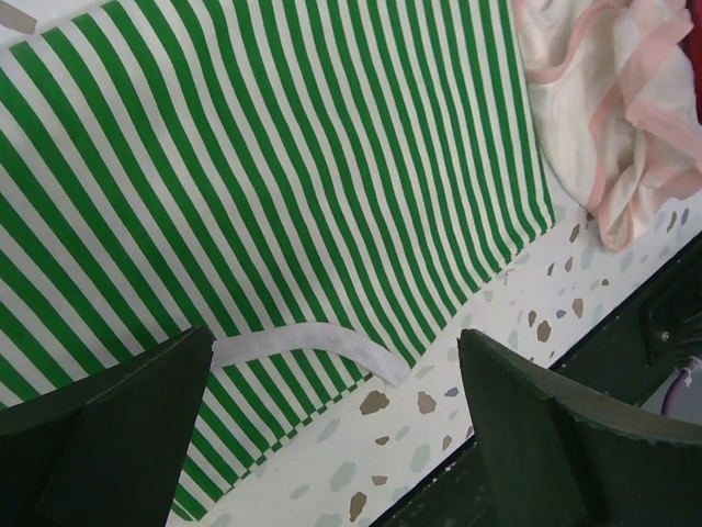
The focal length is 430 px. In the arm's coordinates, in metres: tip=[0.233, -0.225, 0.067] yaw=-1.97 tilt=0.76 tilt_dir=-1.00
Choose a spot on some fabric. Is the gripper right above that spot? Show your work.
Fabric: pixel (242, 167)
Going straight down, the gripper lands at: (279, 294)
Offset right in the image: about -0.015 m
Offset up in the image: about 0.057 m
Image right, in the arm's axes = (cos(yaw), sin(yaw)) = (cos(-1.97), sin(-1.97)) = (-0.389, -0.921)
Image up, in the arm's axes = (-sin(yaw), cos(yaw)) = (0.921, -0.389)
Move = offset right * image right + offset up * image up = -0.015 * (-0.389, -0.921) + 0.057 * (0.921, -0.389) = (0.058, -0.008) m
New position = tip + move = (0.233, -0.225) + (0.058, -0.008) = (0.291, -0.233) m
Distance to move = sqrt(0.058^2 + (-0.008)^2) = 0.059 m
Lined up (within 0.02 m)? 0.059 >= 0.02, so no
